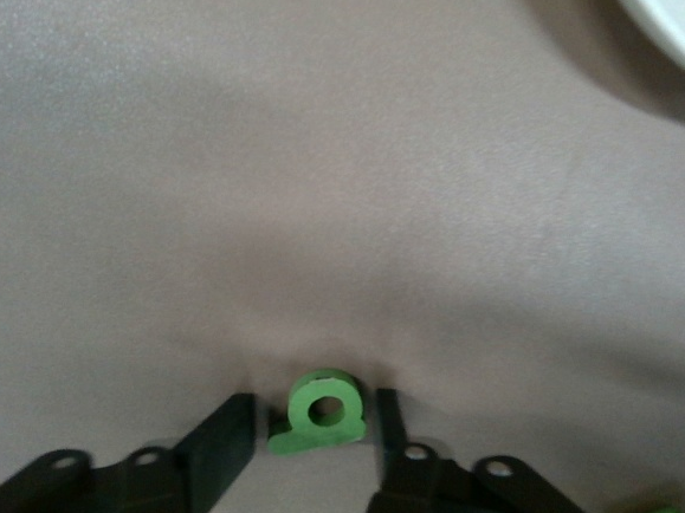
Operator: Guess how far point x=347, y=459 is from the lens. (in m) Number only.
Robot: 0.156
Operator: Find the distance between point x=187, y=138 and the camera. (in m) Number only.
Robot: 0.130
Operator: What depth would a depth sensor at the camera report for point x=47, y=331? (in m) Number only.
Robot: 0.138
